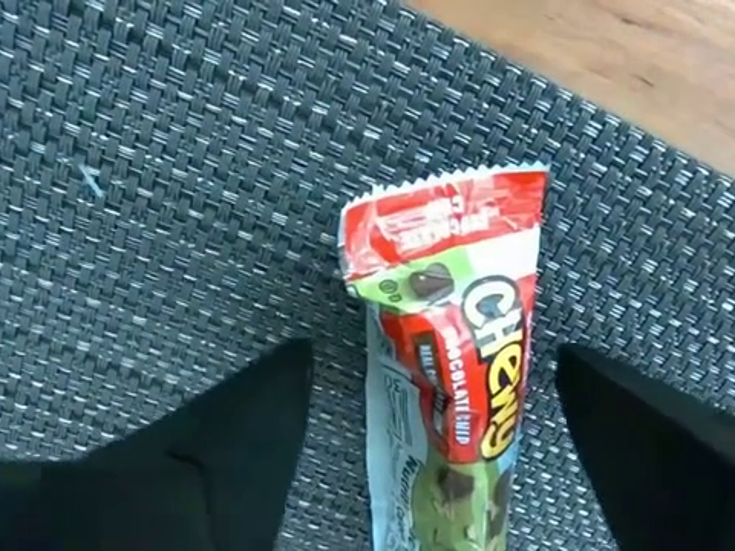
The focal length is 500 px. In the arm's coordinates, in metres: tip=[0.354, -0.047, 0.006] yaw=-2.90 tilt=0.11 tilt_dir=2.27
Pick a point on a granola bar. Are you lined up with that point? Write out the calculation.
Granola bar: at (450, 368)
Where the gripper would land: (445, 366)
Error right in the image ≈ -0.003 m
Error up in the image ≈ 0.017 m
Image right, in the arm's axes = (cos(yaw), sin(yaw)) = (cos(-2.90), sin(-2.90)) = (-0.971, -0.239)
Image up, in the arm's axes = (-sin(yaw), cos(yaw)) = (0.239, -0.971)
Move = error right × image right + error up × image up = -0.003 × (-0.971, -0.239) + 0.017 × (0.239, -0.971) = (0.007, -0.016) m
Target = tip + move = (0.354, -0.047) + (0.007, -0.016) = (0.361, -0.063) m
Distance to move = √(0.007² + (-0.016)²) = 0.017 m
Lined up (within 0.02 m)? 0.017 < 0.02, so yes
